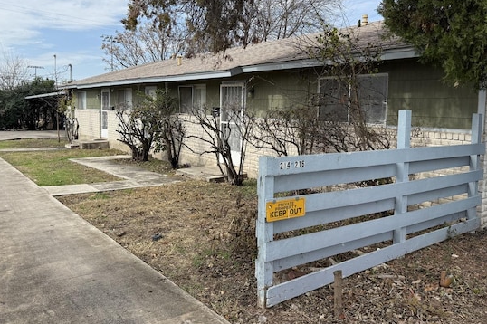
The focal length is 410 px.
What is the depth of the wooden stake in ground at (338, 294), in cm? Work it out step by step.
Opposite edges: (338, 270), (337, 317)
Physical size ≈ 38.5 cm
Size in the image = √((338 − 337)² + (317 − 270)²) = 47 px
Distance from the camera = focal length × physical size / size in the image = 410 × 38.5 / 47 = 335.9 cm
